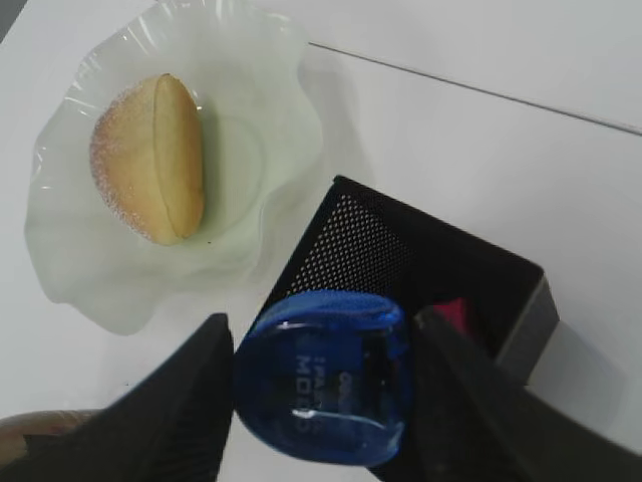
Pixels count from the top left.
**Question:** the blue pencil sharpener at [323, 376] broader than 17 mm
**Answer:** Yep

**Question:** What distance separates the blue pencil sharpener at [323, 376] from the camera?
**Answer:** It's 107 mm away.

